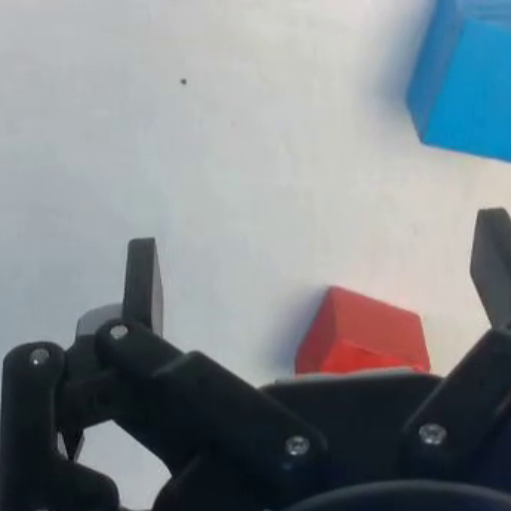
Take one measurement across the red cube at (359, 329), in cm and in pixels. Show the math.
Physical size ≈ 5.8 cm
Opposite edges: (307, 331), (423, 328)
Size in pixels = √((423 - 307)² + (331 - 328)²) = 116 px
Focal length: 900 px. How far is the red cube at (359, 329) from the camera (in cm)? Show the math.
Depth = focal length × physical size / size in pixels = 900 × 5.8 / 116 = 45.0 cm
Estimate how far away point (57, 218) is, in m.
0.446
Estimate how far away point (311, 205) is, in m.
0.432
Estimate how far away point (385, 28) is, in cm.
38.2
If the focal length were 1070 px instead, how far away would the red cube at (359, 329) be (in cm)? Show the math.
Depth = focal length × physical size / size in pixels = 1070 × 5.8 / 116 = 53.5 cm
